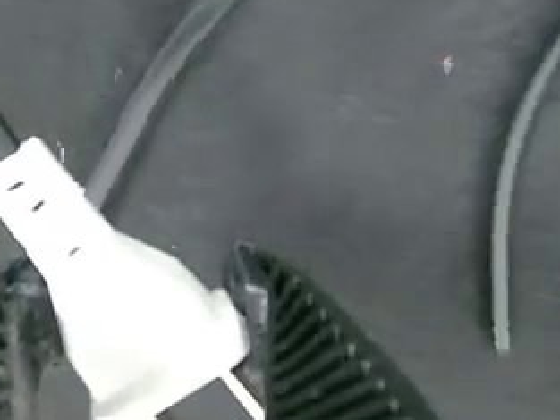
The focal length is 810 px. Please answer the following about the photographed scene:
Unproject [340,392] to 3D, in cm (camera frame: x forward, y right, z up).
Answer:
(10.1, 0.7, -2.2)

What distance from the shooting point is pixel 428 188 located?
0.16m

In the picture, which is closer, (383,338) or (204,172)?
(204,172)

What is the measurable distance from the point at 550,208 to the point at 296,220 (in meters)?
0.05

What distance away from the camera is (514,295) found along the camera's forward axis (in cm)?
17.1

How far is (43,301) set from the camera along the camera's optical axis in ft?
0.38

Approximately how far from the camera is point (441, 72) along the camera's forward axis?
14.3 cm

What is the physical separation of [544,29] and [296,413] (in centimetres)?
7.9

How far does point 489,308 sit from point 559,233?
0.02 m

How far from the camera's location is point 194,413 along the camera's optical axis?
0.20m

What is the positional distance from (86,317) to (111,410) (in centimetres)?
1.4

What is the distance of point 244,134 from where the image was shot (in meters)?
0.15

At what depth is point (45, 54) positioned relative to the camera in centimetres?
14.5

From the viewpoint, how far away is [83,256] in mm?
115

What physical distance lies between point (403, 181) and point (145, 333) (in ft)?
0.21

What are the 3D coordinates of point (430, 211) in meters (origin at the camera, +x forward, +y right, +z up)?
(0.160, 0.029, 0.000)

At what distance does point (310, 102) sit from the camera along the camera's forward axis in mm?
148

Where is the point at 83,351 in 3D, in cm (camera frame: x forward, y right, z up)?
(11.6, -2.8, -2.0)

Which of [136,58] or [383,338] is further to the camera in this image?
[383,338]
